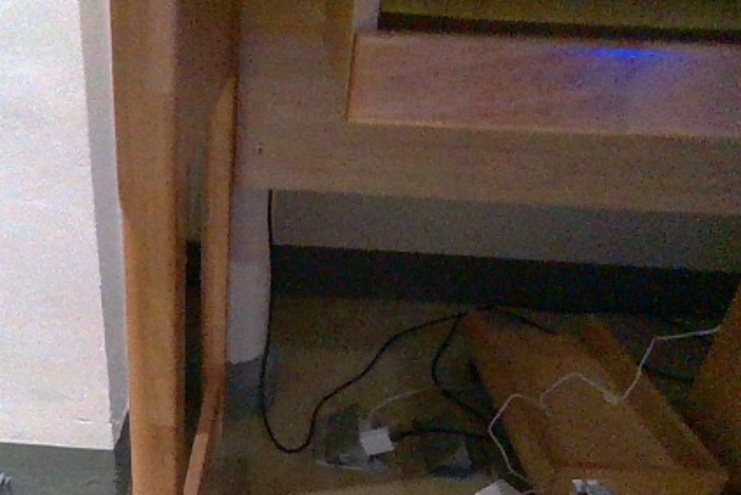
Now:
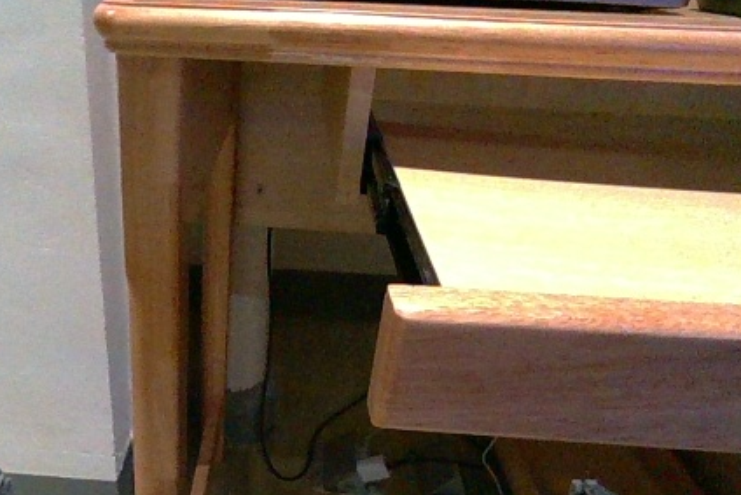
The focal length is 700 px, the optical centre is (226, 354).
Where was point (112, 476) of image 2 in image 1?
[109, 445]
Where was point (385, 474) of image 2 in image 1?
[389, 447]
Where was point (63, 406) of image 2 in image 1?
[58, 371]
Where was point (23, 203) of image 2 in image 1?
[15, 155]
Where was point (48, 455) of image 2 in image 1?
[43, 423]
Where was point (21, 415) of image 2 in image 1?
[15, 381]
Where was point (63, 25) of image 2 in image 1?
out of view
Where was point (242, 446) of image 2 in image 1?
[242, 419]
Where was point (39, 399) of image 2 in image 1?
[33, 364]
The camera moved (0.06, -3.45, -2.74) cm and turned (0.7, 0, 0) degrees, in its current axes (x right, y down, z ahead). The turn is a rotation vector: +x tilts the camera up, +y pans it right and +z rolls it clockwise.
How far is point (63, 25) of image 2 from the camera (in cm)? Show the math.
In image 1: out of view, so can't triangulate
Depth by eye ≈ 64.4 cm
